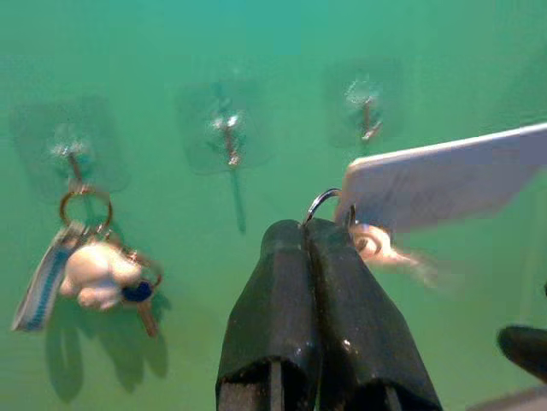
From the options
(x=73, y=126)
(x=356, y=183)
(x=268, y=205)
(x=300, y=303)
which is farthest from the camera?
(x=268, y=205)

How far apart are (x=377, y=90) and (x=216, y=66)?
10.2 centimetres

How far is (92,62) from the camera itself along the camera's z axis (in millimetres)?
186

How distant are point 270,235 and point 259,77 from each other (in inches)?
5.50

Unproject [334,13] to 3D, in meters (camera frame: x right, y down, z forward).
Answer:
(0.034, -0.112, 0.202)

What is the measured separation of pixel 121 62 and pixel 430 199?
0.561ft

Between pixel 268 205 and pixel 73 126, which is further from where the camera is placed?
pixel 268 205

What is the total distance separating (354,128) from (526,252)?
207 millimetres

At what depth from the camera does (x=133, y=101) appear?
19.7 centimetres

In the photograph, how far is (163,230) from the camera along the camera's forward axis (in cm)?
22.6

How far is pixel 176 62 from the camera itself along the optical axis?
19.4cm

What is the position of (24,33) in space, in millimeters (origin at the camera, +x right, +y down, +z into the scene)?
(-126, -86, 174)

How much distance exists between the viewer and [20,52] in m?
0.177

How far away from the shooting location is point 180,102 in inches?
7.95

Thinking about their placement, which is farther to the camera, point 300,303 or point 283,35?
point 283,35

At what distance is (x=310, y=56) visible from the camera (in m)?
0.208

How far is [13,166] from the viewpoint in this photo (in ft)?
0.635

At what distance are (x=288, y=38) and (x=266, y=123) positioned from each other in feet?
0.166

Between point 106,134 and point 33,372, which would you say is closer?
point 106,134

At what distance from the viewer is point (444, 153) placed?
0.103 metres

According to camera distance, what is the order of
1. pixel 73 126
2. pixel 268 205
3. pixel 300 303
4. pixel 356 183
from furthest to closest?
pixel 268 205, pixel 73 126, pixel 356 183, pixel 300 303

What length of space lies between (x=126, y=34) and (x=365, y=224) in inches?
6.43

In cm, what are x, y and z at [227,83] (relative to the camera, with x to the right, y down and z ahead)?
(-2.8, -7.1, 20.4)
